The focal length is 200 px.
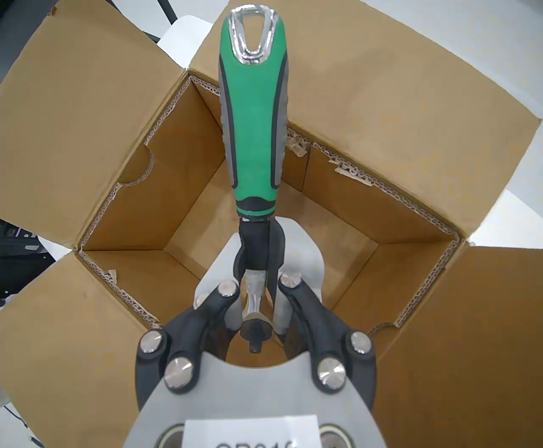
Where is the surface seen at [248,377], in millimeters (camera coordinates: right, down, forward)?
(-4, 44, 61)

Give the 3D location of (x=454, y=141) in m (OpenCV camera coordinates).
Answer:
(0.162, -0.073, 0.157)

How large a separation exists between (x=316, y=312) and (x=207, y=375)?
4.1 cm

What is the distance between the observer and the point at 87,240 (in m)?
0.217

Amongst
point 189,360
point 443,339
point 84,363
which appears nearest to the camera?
point 189,360

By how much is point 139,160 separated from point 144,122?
0.039m

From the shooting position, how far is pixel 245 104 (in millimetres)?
78

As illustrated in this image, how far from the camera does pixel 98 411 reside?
0.164 m

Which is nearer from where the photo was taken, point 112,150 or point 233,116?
point 233,116

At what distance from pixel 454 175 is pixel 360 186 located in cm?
7.5

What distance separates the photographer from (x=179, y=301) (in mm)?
257

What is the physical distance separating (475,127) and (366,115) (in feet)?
0.298

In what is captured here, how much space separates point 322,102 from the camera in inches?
7.03

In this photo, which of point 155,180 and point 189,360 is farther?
point 155,180

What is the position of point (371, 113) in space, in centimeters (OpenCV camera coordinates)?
(9.6, -10.0, 17.0)

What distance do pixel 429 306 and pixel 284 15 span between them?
0.301m

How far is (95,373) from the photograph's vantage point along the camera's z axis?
0.175 m

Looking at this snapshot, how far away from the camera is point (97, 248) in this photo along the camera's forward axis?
0.770ft

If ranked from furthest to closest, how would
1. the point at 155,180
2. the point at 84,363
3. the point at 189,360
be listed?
the point at 155,180
the point at 84,363
the point at 189,360

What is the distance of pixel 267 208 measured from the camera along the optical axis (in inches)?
4.16

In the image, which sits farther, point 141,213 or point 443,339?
point 141,213

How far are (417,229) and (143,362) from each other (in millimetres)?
235

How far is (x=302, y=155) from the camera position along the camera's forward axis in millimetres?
208
